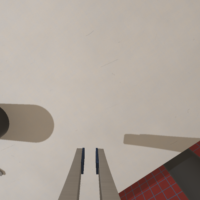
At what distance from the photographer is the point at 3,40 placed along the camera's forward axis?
0.145 meters

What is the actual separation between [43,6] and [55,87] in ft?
0.269

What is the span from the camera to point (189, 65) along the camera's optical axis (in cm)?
16.3

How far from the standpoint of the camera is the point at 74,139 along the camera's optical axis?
0.174 m

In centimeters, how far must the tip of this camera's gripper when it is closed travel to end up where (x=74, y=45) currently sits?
11.0

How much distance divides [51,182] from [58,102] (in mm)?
109

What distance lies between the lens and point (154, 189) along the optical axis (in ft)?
1.784

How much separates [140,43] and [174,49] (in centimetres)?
3.6

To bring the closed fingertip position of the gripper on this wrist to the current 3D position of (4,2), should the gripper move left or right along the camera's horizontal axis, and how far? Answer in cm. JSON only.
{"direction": "left", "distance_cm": 8.6}

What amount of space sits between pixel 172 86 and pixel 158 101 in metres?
0.022

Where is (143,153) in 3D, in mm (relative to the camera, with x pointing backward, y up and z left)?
(-184, -66, -53)

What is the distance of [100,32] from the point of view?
0.491ft

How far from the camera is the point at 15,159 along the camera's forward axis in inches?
6.91

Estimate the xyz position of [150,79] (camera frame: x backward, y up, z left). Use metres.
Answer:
(-0.164, 0.023, -0.055)

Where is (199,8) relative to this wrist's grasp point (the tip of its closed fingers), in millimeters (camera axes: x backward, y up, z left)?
(-13, 142, -107)

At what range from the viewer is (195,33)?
0.156m

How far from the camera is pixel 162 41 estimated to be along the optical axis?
15.6 centimetres

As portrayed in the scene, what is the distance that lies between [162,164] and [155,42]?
145 mm

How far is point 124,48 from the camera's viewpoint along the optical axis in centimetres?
15.5

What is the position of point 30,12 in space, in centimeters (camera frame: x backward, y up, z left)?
(-14.1, 8.9, 7.0)

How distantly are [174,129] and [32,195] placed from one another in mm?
202
